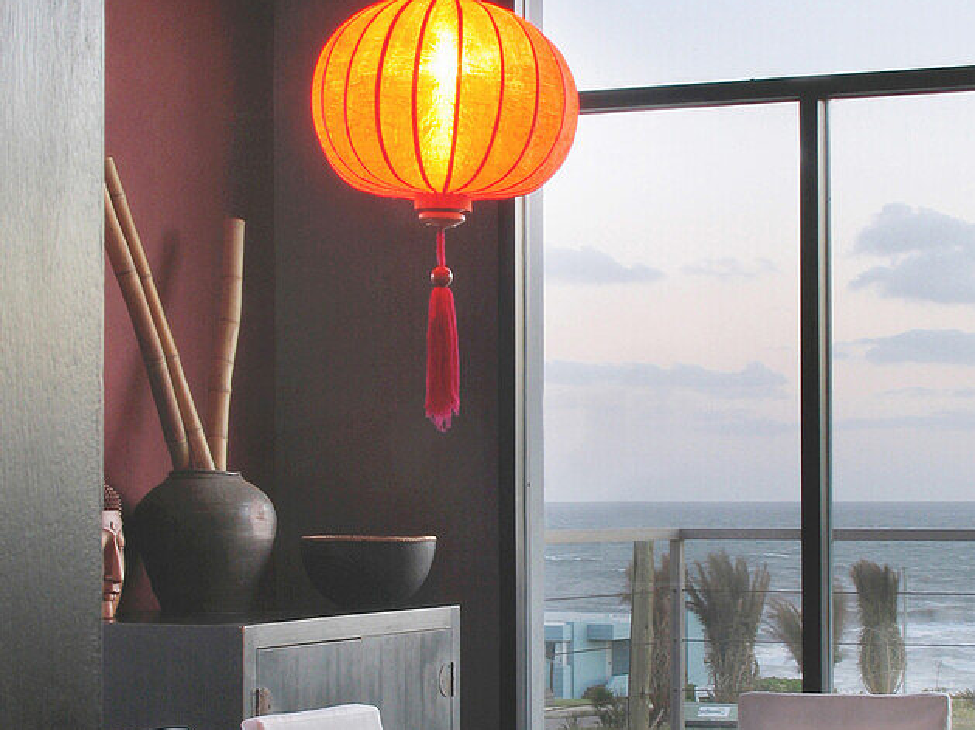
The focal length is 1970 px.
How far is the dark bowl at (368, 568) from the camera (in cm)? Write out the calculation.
Opposite edges: (302, 559), (435, 560)
Physical size ≈ 32.5 cm
Apparent size = √((435 - 302)² + (560 - 559)²) = 133 px
Depth = focal length · physical size / apparent size = 1970 · 32.5 / 133 = 481.4 cm
